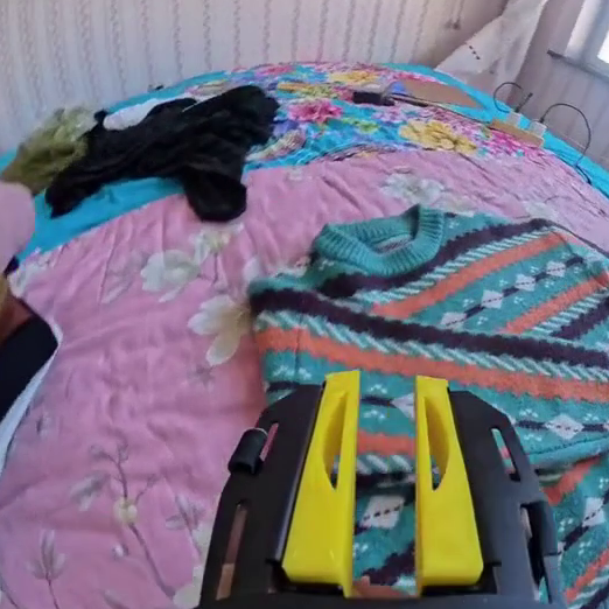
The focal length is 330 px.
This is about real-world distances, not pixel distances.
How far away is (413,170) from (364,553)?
0.65 metres

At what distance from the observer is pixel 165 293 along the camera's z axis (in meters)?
0.43

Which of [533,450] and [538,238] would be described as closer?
[533,450]

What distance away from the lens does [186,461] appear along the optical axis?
285 millimetres

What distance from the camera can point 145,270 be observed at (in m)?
0.46

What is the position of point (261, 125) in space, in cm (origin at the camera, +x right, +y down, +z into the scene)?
(-11.8, -42.2, 74.3)

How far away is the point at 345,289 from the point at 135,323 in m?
0.27

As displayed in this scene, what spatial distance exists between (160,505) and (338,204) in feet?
1.57

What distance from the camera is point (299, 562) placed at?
55 millimetres

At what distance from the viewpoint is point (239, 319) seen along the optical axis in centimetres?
39.7

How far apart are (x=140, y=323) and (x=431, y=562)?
42.2cm

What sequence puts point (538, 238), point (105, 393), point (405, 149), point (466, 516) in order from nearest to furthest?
point (466, 516)
point (105, 393)
point (538, 238)
point (405, 149)

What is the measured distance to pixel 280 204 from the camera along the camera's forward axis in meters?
0.54

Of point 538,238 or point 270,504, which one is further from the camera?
point 538,238

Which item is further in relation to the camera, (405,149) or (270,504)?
(405,149)

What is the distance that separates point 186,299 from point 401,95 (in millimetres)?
1041

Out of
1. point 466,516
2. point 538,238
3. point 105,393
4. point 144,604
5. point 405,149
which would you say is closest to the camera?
point 466,516

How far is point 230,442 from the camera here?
29.8cm

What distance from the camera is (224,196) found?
1.753 feet

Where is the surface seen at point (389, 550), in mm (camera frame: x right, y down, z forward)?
(59, 196, 210)

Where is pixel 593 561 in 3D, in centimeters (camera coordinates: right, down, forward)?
(25.8, 23.3, 15.6)

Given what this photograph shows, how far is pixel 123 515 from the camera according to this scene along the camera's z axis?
0.25 meters

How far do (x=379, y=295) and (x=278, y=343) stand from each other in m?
0.14
